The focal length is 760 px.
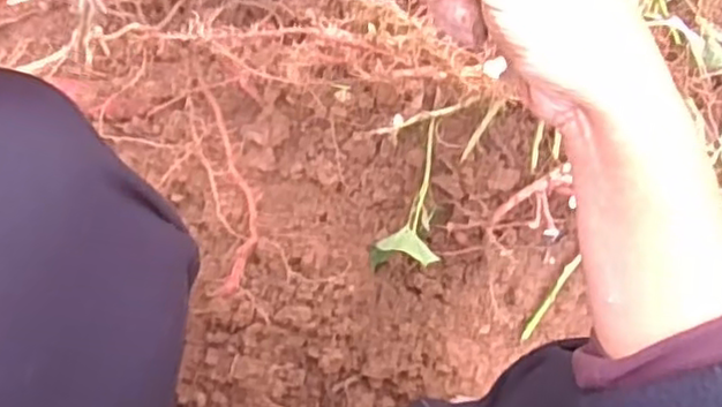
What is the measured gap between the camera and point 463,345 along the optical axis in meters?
0.721

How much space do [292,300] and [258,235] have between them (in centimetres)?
6.0

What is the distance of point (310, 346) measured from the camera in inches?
26.11

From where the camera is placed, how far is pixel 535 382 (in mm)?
405

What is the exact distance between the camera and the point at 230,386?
65.0cm

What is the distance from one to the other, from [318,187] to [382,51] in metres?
0.198

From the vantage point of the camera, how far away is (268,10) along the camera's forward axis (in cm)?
67.0

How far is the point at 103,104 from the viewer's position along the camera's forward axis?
65.3 cm

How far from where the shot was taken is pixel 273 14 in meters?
0.662

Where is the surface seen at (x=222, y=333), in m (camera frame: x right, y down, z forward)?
(-0.107, 0.101, 0.651)

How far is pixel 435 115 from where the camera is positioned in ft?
2.163

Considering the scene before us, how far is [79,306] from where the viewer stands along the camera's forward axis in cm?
30.1

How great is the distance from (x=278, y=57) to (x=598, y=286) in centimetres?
43.3

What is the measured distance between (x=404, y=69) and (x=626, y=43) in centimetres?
24.4

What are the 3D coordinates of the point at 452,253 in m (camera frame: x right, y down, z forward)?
(0.088, 0.042, 0.696)

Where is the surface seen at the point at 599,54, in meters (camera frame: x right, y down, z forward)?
(0.090, -0.056, 0.270)
